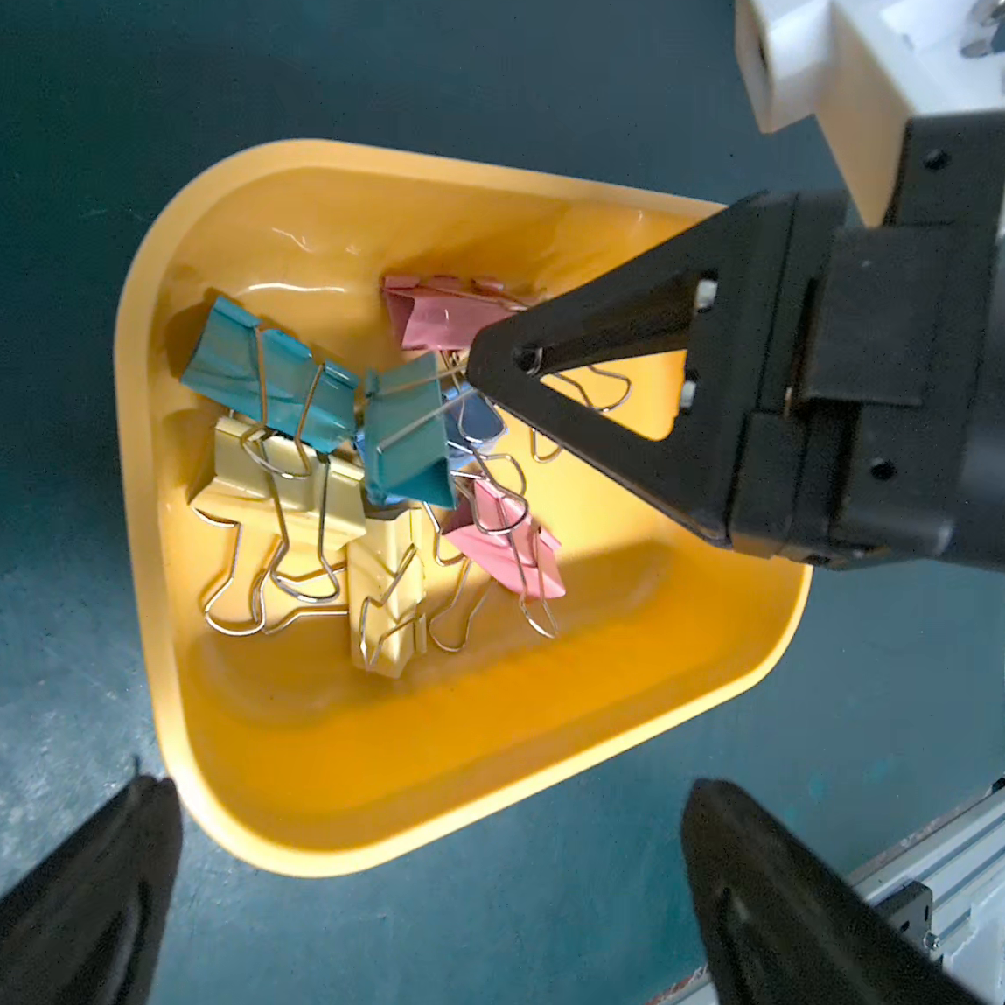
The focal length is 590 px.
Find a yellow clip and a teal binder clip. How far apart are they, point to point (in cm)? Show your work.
Yellow clip: at (386, 565), depth ≈ 19.4 cm
Teal binder clip: at (252, 368), depth ≈ 17.5 cm
Difference across the image ≈ 6.9 cm
Depth difference = 19.4 - 17.5 = 1.9 cm
Straight-line distance = √(difference across the image² + depth difference²) = √(6.9² + 1.9²) = 7.2 cm
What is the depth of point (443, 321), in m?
0.195
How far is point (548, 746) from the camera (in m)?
0.180
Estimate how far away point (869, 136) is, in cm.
12.0
